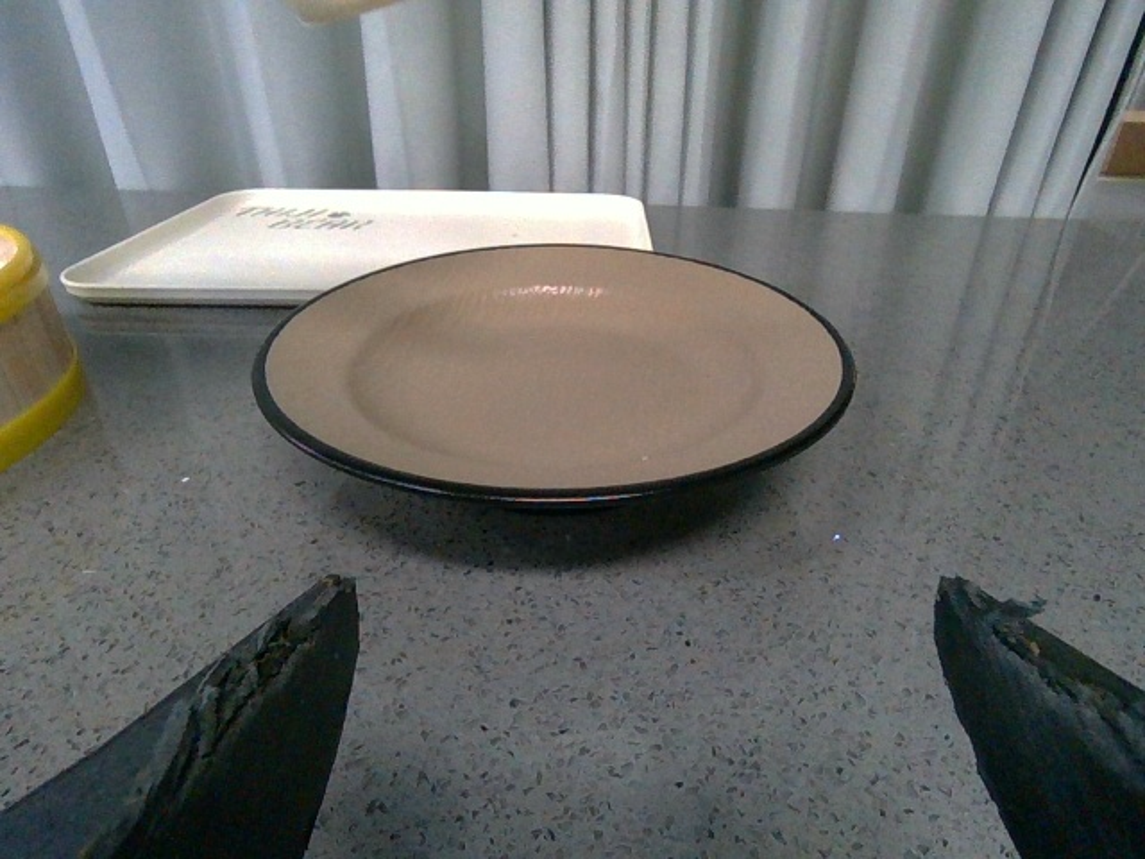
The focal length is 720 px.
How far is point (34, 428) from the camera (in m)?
0.301
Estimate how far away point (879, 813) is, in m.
0.166
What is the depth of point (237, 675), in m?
0.076
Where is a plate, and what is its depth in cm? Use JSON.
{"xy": [526, 374], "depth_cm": 32.0}
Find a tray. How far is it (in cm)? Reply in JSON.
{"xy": [269, 246], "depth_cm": 55.2}
